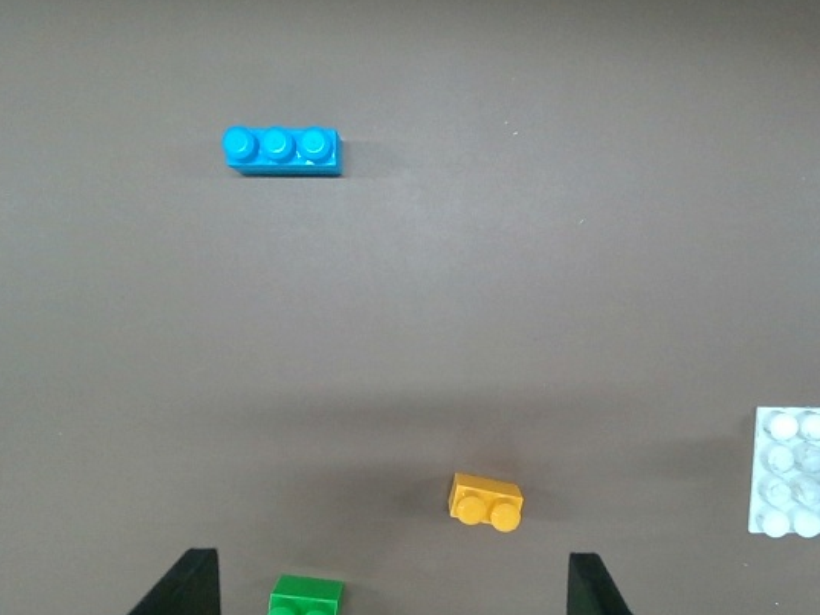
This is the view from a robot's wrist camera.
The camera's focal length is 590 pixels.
**With respect to the yellow block at column 484, row 501, is the green two-stud brick at column 304, row 602 on the right or the left as seen in the photo?**
Left.

**If only the gripper can move, must it move right to line up with the blue brick at column 257, row 151?**
No.

**Based on this camera view, which vertical direction (down or up) decreases the gripper's distance from the green two-stud brick at column 304, row 602?**
Down.

**The green two-stud brick at column 304, row 602 remains still. In the picture, must the blue brick at column 257, row 151 travel down or up to get to it?**
Down.

**Direction in the image for moving the blue brick at column 257, row 151 to the yellow block at column 484, row 501? Answer up or down.**
Down.

**gripper goes 56 centimetres forward, fingertips short of the green two-stud brick at column 304, row 602?**
No.

